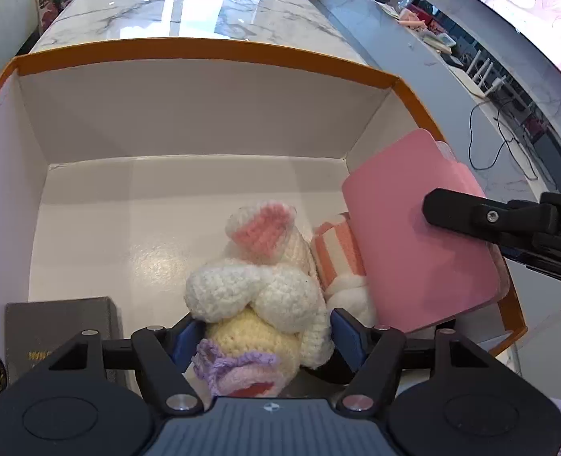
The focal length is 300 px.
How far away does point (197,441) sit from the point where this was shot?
4.4 centimeters

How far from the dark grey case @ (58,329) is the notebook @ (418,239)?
19.9 centimeters

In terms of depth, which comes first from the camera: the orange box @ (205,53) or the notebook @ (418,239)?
The notebook

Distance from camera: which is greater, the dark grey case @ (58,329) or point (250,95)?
Point (250,95)

